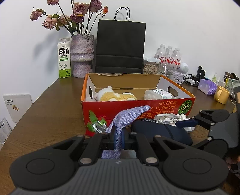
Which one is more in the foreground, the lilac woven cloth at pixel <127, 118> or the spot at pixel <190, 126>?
lilac woven cloth at pixel <127, 118>
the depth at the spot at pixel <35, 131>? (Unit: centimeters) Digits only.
22.3
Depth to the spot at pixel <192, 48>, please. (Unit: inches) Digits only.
26.5
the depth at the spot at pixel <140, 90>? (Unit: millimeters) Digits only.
491
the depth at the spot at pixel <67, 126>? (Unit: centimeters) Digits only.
26.1
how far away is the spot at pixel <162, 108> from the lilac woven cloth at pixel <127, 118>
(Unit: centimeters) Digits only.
17.1
